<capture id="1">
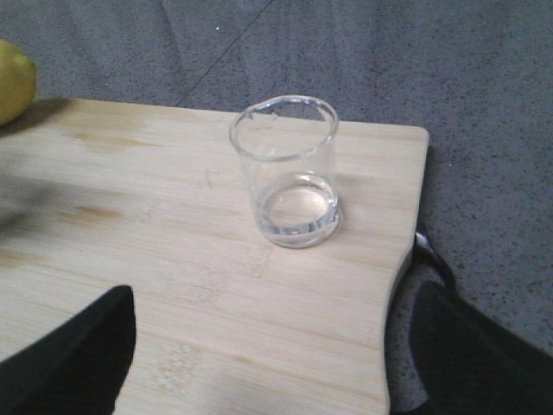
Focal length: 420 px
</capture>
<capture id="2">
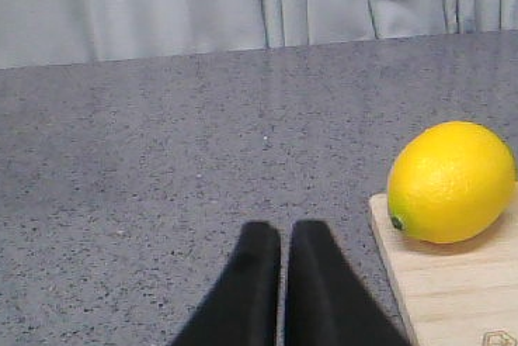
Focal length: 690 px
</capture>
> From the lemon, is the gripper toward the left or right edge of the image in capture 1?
Right.
